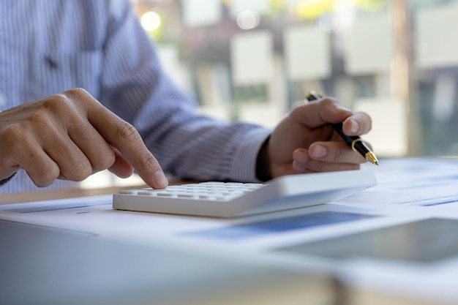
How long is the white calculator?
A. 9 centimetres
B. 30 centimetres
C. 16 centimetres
C.

